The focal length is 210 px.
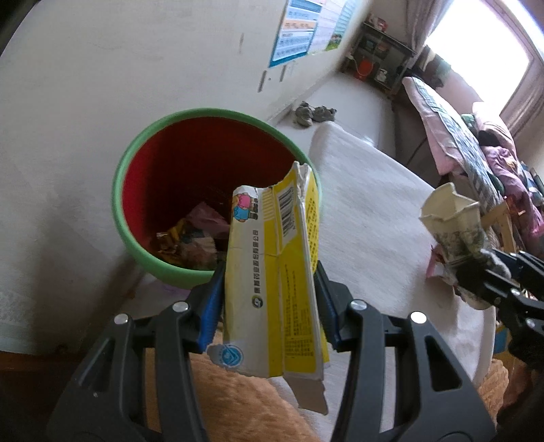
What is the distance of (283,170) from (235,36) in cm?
36.2

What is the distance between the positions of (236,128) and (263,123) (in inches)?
1.57

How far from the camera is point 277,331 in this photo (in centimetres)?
8.8

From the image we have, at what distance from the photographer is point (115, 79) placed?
0.617 ft

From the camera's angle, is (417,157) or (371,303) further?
(417,157)

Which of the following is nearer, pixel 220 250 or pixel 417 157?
pixel 220 250

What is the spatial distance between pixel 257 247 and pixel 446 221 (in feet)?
0.394

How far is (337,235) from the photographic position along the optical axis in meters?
0.246

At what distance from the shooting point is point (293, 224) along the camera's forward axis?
4.11 inches

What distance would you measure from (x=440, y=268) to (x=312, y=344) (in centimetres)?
29.1

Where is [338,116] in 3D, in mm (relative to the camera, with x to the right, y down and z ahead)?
(461, -663, 1265)

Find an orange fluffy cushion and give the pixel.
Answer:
(238,401)

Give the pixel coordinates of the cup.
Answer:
(452, 221)

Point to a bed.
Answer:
[452, 136]

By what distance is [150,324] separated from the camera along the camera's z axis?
2.67 inches

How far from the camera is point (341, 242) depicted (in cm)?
24.3

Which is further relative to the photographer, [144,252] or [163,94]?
[163,94]

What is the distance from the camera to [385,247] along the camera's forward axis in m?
0.256

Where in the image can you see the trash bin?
(136, 235)

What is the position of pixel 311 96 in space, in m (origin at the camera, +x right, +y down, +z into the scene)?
(0.295, -0.849, 1.324)

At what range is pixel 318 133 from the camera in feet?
1.205
